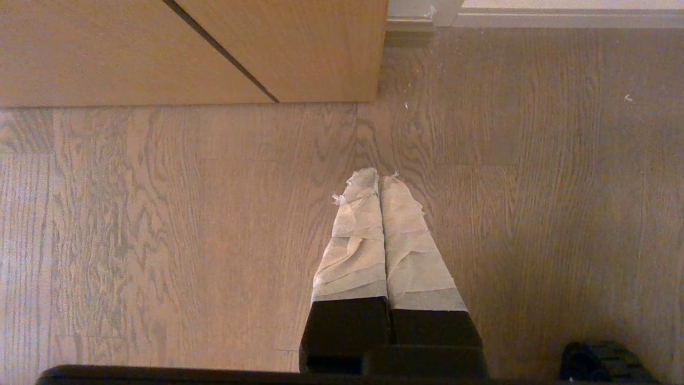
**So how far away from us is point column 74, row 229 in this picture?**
24.6 inches

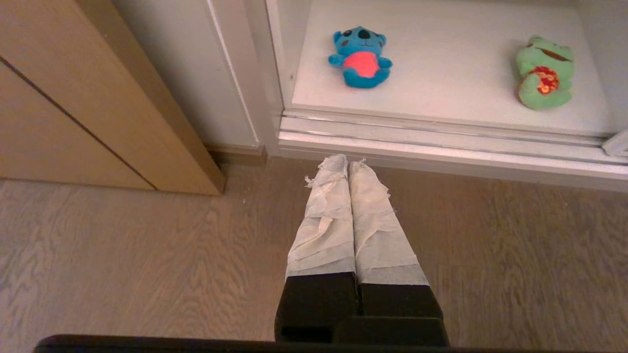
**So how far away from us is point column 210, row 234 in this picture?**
29.3 inches

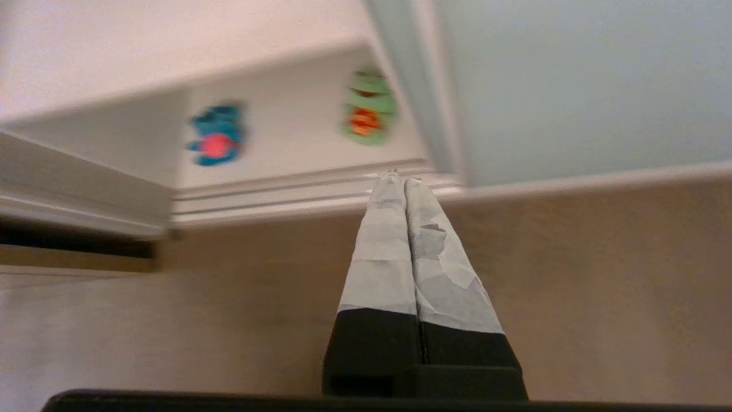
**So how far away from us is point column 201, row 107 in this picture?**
44.2 inches

